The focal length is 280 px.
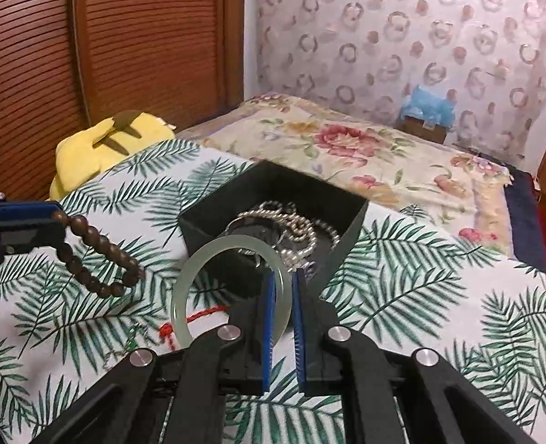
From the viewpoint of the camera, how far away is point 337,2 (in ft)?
4.91

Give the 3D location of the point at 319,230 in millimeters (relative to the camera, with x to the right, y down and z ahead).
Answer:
(50, 9, 301)

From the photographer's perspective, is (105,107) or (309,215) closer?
(309,215)

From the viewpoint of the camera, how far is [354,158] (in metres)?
1.02

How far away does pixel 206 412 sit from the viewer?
53mm

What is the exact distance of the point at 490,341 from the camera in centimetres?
18.9

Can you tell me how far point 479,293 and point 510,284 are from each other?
54 mm

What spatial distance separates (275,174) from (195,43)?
3.463 ft

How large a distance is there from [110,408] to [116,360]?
0.18 meters

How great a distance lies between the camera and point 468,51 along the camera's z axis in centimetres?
126.1

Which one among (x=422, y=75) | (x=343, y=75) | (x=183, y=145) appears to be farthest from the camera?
(x=343, y=75)

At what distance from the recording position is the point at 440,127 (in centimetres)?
150.4

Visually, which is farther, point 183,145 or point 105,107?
point 105,107

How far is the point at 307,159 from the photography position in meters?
0.99

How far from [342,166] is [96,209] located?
82.2cm

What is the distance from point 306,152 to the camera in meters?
1.03

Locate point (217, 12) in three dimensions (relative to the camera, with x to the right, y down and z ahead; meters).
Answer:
(-0.264, -0.952, 1.016)

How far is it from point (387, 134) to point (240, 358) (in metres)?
1.30

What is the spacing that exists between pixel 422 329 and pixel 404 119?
1748 mm

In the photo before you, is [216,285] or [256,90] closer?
[216,285]

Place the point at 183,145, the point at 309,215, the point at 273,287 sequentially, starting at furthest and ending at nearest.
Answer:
the point at 183,145
the point at 309,215
the point at 273,287

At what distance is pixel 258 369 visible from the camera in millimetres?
71

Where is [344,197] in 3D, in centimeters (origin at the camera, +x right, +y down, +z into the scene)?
(7.0, -2.4, 27.1)
